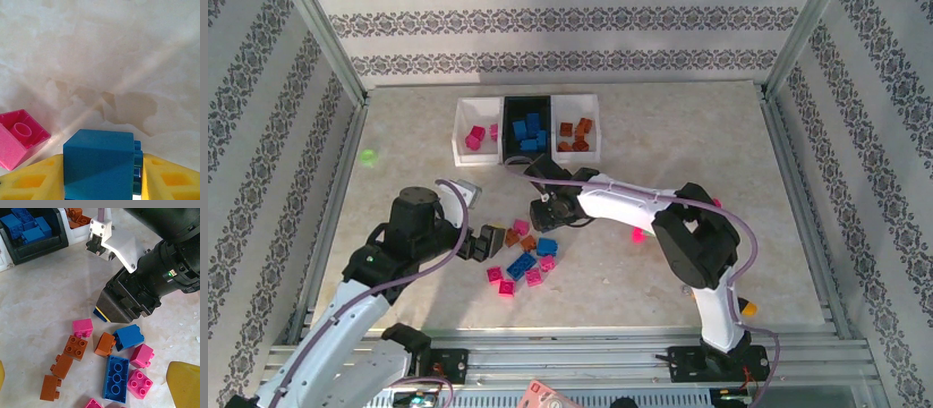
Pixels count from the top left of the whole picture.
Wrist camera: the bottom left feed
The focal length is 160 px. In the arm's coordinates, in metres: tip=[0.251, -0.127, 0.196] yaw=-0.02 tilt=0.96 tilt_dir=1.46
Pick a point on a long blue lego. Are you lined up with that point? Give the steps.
Long blue lego: pixel (115, 377)
Spot straight below the gripper: (70, 388)
Error right in the picture ≈ 0.070 m
Error up in the picture ≈ 0.014 m
Picture right, in the arm's axes = (cos(yaw), sin(yaw)) = (cos(-0.02), sin(-0.02)) = (1.000, -0.020)
Picture up, in the arm's axes = (-sin(yaw), cos(yaw)) = (0.020, 1.000)
Move = error right * picture right + error up * picture up = 0.070 * (1.000, -0.020) + 0.014 * (0.020, 1.000) = (0.070, 0.013) m
Target = tip + move = (0.251, -0.127) + (0.070, 0.013) = (0.321, -0.114) m
Length of the move = sqrt(0.070^2 + 0.013^2) = 0.071 m
Lined up (within 0.02 m)? 0.071 >= 0.02, so no
